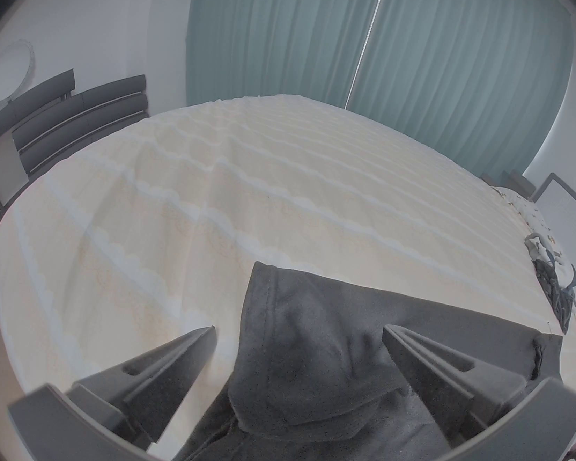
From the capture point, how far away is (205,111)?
0.414 meters

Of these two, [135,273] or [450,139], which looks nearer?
[135,273]

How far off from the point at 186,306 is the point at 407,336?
0.131 m

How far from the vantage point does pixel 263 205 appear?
0.188 meters

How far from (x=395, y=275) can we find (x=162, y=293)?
19.8 cm

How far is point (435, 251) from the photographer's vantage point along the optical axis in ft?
0.638

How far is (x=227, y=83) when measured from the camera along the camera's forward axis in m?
1.386

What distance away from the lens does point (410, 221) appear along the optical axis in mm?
227

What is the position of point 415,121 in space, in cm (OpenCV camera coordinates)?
(96.1, -85.4, 107.7)

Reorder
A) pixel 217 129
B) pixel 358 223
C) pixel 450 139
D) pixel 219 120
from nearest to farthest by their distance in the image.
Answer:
pixel 358 223 < pixel 217 129 < pixel 219 120 < pixel 450 139

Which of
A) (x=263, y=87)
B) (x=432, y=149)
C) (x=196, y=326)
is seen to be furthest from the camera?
(x=263, y=87)

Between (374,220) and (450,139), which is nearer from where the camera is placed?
(374,220)

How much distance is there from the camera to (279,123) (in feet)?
1.397

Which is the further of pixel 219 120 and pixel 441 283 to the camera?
pixel 219 120

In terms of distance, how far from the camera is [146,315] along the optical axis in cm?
9.5

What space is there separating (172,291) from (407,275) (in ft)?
0.683

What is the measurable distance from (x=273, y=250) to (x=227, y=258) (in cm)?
3.8

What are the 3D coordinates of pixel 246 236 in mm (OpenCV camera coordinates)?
(-36, 5, 156)

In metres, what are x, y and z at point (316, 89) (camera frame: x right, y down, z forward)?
(0.211, -1.114, 1.211)

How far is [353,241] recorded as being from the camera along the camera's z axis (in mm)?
176

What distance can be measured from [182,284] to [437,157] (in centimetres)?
108.4

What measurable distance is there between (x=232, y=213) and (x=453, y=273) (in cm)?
27.3

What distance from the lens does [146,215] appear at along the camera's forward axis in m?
0.148
